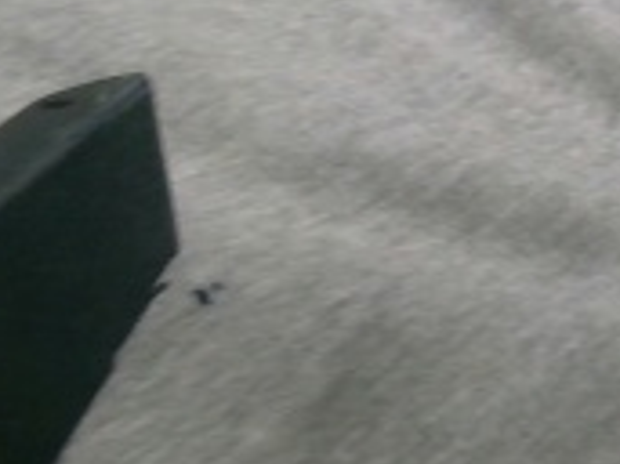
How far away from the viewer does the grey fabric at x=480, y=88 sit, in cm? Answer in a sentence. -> The distance between the lens and the grey fabric at x=480, y=88 is 16.4cm.
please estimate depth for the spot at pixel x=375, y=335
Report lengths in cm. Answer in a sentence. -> The estimated depth of the spot at pixel x=375, y=335 from the camera is 13.3cm.
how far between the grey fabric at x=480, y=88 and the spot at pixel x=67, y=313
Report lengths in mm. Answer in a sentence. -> The segment joining the grey fabric at x=480, y=88 and the spot at pixel x=67, y=313 has a length of 111mm.
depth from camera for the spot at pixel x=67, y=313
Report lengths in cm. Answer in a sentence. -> Measured from the camera, the spot at pixel x=67, y=313 is 7.7cm away.
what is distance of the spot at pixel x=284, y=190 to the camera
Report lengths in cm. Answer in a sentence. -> In this image, the depth of the spot at pixel x=284, y=190 is roughly 15.1cm.
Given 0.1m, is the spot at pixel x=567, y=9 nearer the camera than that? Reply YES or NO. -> NO
